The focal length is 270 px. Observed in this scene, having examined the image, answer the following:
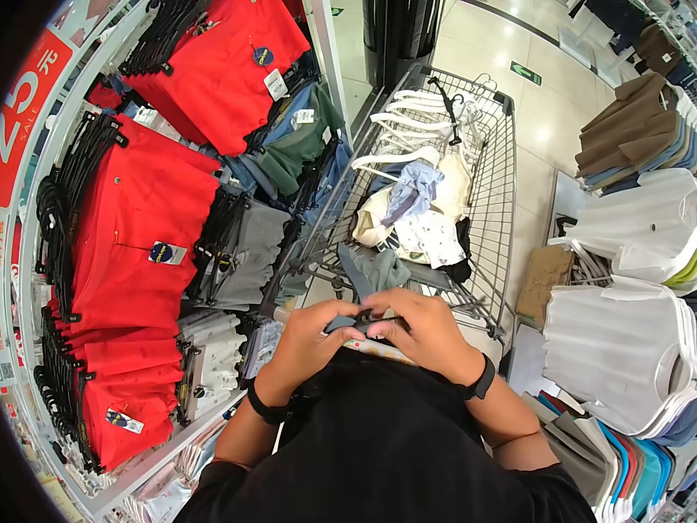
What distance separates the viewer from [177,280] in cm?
45.1

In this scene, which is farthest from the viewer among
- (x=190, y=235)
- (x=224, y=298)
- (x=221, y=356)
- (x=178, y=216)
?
(x=221, y=356)

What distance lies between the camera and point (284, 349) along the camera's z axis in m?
0.295

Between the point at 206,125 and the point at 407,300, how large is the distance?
16.95 inches

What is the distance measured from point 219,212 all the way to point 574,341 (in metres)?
1.213

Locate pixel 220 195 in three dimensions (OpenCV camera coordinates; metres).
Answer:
(-0.320, -0.158, 0.591)

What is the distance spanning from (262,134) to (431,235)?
563mm

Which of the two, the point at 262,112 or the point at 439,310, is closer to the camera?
the point at 439,310

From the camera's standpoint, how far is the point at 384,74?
1213mm

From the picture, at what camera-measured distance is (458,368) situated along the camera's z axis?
0.275 meters

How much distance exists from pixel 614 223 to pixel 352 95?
1.726 meters

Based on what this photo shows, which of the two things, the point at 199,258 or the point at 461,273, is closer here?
the point at 199,258

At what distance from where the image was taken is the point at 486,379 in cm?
27.4

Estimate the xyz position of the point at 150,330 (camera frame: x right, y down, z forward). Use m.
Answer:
(-0.382, 0.127, 0.394)

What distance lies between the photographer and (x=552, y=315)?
0.873 m

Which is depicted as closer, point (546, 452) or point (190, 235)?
point (546, 452)

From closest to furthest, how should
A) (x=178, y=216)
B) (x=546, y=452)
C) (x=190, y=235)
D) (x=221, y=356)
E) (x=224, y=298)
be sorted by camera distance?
(x=546, y=452), (x=178, y=216), (x=190, y=235), (x=224, y=298), (x=221, y=356)

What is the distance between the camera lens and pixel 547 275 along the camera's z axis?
101.4 centimetres

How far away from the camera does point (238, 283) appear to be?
688mm

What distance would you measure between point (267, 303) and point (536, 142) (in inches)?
75.13

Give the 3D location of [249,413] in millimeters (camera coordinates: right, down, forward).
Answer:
(-141, 203, 303)

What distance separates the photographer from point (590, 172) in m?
0.891

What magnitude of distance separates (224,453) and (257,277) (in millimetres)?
552
